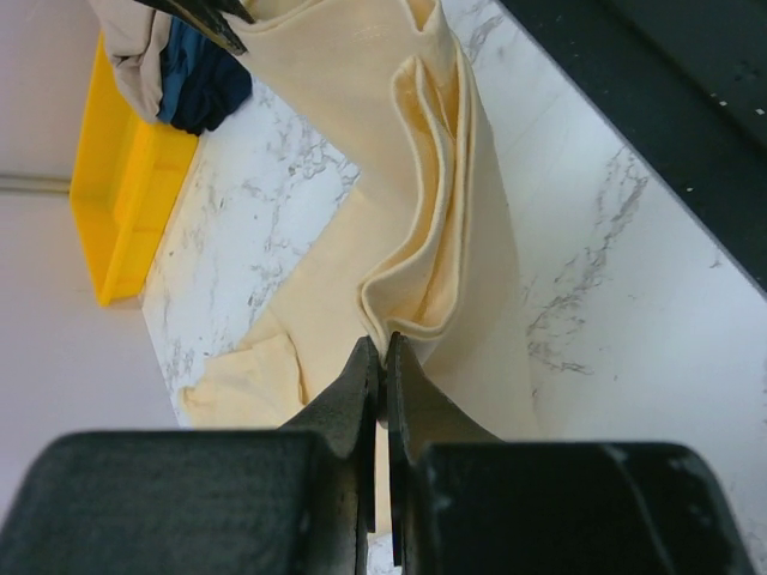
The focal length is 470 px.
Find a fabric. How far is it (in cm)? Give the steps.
Location: (219, 84)
Edge pixels: (186, 81), (237, 107)
Apparent size = sqrt((237 - 186)^2 + (107 - 81)^2) = 57 px
True size: about 6.5 cm
Distance = focal length * true size / apparent size = 470 * 6.5 / 57 = 53.6 cm
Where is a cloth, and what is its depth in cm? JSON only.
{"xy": [414, 258], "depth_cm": 15.3}
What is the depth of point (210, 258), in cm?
59.9
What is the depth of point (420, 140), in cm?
17.5
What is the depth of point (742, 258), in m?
0.229
